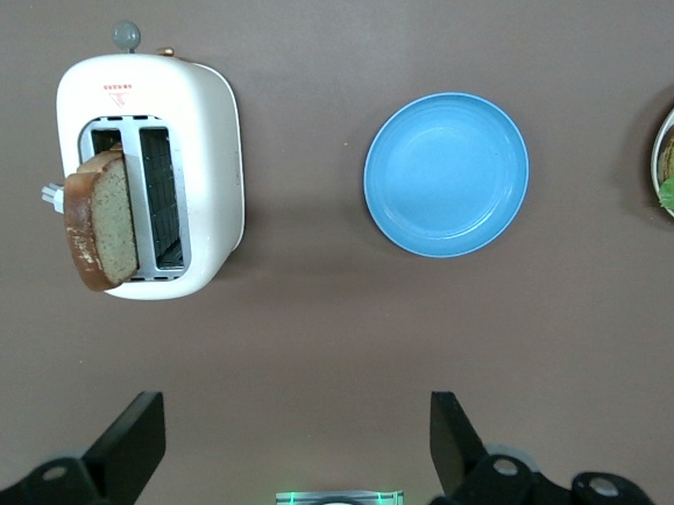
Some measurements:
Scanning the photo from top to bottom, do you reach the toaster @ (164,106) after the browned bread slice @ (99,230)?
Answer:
No
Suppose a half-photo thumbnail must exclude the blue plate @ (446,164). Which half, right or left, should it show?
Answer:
Left
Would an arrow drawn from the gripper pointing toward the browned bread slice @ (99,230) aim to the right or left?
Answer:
Left
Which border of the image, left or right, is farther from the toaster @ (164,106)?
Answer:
Right
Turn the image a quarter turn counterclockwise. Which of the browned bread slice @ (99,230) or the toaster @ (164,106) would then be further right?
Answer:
The browned bread slice
